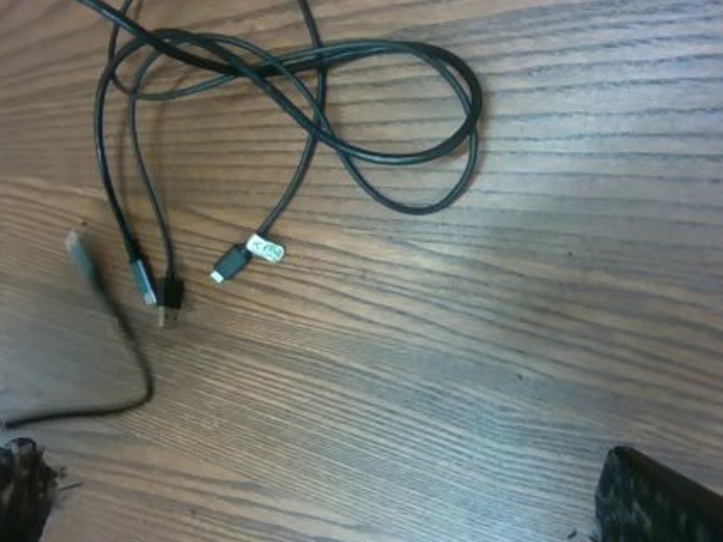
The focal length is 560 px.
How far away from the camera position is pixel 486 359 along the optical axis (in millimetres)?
274

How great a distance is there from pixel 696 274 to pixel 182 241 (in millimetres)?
267

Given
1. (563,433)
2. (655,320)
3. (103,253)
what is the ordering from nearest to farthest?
1. (655,320)
2. (563,433)
3. (103,253)

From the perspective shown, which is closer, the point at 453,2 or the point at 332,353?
the point at 453,2

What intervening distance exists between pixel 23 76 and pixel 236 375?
25.3cm

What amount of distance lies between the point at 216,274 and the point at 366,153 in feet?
0.378

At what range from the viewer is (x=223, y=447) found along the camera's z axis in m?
0.343

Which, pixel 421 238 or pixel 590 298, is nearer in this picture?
pixel 590 298

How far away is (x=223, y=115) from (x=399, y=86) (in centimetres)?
10.4

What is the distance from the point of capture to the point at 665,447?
0.819ft

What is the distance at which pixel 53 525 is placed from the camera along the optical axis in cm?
41.7

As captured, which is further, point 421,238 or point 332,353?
point 332,353

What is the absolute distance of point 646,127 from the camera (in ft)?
0.772

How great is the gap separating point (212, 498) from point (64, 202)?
0.725 ft

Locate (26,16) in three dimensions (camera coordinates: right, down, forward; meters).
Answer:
(-0.225, -0.171, 0.357)

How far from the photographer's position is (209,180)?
31.9cm

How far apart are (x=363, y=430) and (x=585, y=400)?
0.376ft

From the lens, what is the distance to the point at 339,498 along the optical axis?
1.037 feet

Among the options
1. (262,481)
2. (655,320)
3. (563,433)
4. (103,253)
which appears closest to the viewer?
(655,320)

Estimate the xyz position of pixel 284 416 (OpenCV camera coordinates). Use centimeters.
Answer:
(-4.5, 8.5, 32.2)

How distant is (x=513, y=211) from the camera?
0.260 m

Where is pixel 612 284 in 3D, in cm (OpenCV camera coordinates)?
(11.0, 0.6, 24.8)

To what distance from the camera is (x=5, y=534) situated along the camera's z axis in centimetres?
7.8
